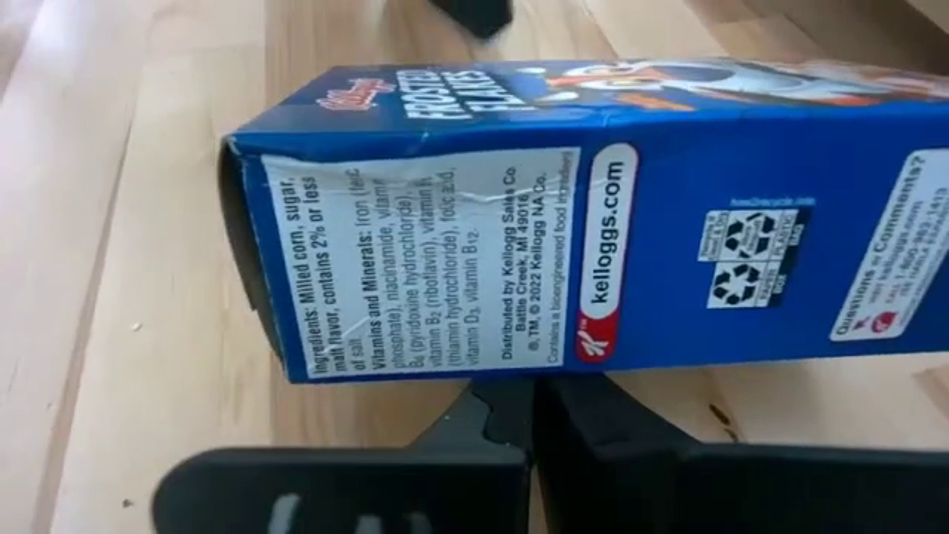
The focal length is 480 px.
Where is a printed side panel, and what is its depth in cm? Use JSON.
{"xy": [490, 321], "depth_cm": 7.2}
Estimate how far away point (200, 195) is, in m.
0.144
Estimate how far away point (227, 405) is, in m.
0.112
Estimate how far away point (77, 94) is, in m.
0.165
